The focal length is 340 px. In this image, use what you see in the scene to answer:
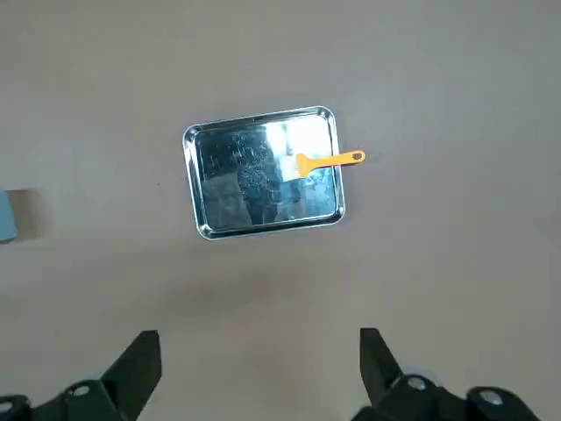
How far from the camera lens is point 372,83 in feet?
1.92

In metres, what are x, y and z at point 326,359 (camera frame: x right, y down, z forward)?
(0.085, 0.280, 0.644)

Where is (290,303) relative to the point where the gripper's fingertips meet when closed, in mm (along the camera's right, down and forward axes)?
(25, 117, 479)

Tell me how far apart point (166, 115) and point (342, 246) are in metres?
0.39

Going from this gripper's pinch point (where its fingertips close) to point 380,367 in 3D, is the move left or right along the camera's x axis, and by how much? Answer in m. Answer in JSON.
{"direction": "right", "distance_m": 0.040}

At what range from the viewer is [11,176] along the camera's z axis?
624mm

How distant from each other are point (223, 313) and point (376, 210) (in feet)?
1.12

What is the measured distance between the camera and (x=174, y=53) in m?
0.59

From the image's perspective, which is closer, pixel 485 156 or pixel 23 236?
pixel 485 156

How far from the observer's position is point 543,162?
58.6cm

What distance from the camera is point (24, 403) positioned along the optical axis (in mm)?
92

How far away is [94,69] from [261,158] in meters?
0.34

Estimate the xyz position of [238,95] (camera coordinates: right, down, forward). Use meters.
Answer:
(-0.075, -0.205, 0.595)

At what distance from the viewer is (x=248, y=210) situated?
0.62 m

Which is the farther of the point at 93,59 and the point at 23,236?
the point at 23,236

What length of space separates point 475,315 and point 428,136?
1.117ft

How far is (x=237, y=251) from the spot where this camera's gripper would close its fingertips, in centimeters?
47.6

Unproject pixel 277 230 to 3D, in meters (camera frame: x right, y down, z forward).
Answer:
(-0.008, 0.033, 0.610)

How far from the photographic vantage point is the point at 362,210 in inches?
24.02

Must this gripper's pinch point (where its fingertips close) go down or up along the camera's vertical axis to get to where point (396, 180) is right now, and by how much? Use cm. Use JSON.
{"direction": "up", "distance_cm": 11.1}

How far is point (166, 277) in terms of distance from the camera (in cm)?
63.7

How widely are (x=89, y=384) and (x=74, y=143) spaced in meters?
0.63

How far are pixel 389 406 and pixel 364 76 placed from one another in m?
0.58

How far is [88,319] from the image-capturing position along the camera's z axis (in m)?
0.65
